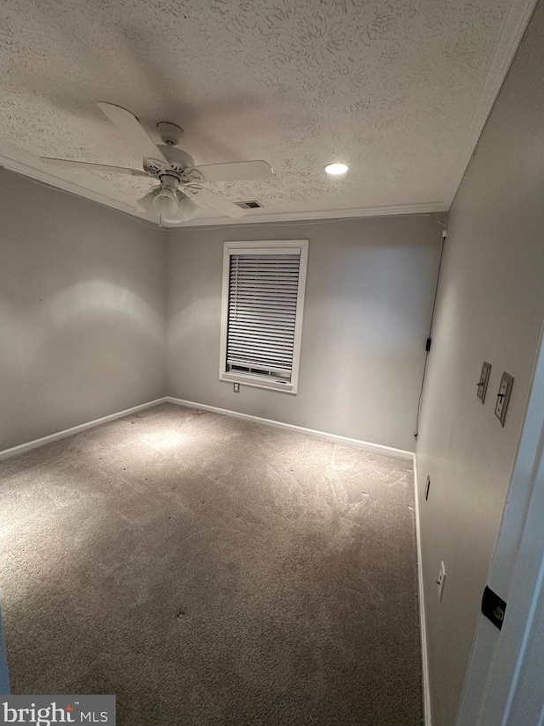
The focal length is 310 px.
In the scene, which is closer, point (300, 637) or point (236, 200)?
point (300, 637)

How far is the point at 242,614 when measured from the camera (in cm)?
148

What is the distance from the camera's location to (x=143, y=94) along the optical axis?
5.02 feet

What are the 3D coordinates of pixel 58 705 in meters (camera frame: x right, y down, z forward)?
(-0.73, 1.18, 1.08)

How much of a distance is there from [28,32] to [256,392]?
3.26 m

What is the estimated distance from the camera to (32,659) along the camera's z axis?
4.10ft

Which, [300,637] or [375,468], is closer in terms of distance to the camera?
[300,637]

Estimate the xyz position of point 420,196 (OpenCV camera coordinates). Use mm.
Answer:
(1281, -1432, 2607)

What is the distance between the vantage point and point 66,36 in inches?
48.7

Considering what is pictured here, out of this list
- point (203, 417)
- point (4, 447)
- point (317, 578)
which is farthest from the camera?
point (203, 417)

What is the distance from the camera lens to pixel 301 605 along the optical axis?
1.55 m

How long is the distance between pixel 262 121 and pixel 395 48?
2.48ft

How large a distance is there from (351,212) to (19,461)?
12.7ft

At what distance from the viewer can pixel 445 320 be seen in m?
2.13

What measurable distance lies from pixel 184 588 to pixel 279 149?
8.61 ft

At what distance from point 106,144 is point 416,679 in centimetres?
336

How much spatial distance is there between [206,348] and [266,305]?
3.46ft

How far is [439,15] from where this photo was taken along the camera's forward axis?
3.35 ft

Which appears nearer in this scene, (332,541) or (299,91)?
(299,91)

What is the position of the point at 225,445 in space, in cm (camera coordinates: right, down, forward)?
(-49, 87, 327)

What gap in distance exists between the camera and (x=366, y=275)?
3.13 meters

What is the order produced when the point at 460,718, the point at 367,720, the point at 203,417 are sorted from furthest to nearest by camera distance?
the point at 203,417 → the point at 367,720 → the point at 460,718

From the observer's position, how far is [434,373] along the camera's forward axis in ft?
7.66
